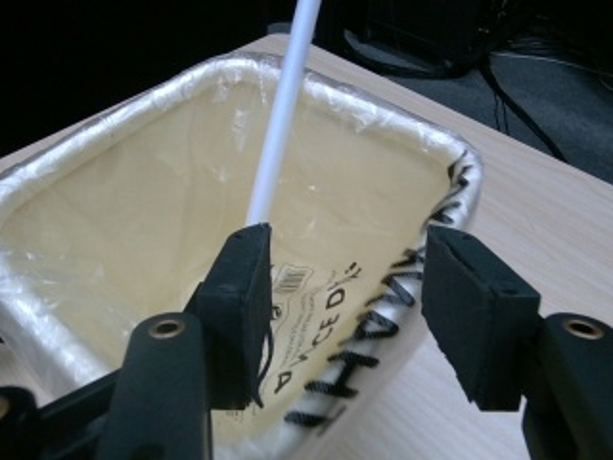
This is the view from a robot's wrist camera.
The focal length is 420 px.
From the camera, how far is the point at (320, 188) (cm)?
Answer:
23.8 cm
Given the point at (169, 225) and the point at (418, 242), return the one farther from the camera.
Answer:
the point at (169, 225)
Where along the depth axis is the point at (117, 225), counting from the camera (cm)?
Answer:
21.9 cm
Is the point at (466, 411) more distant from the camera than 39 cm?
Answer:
no
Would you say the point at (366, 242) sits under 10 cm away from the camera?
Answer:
no
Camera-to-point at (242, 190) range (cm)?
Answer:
25.2 cm
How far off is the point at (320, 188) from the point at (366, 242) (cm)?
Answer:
4.0 cm
